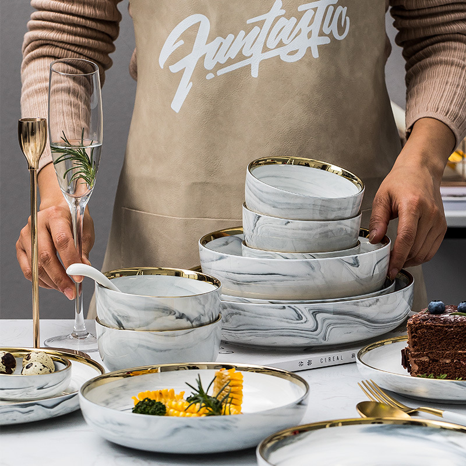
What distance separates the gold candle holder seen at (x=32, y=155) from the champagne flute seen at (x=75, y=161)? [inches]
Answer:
4.1 in
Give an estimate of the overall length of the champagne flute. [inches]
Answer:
11.4 in
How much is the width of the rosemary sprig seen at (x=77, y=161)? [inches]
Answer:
1.5 in
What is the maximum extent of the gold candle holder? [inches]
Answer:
8.0 in
